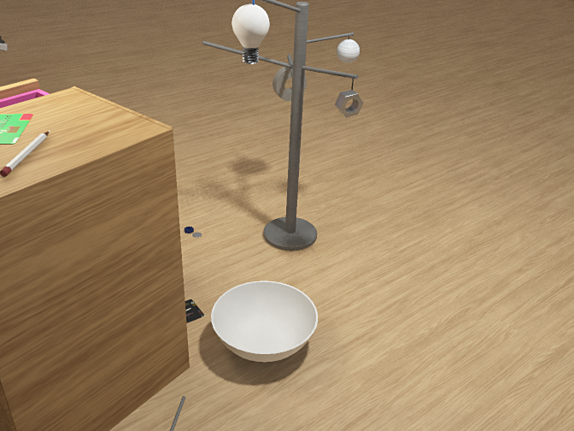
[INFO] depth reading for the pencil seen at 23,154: 63 cm
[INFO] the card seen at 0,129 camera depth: 69 cm
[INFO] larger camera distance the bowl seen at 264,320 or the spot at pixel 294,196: the spot at pixel 294,196
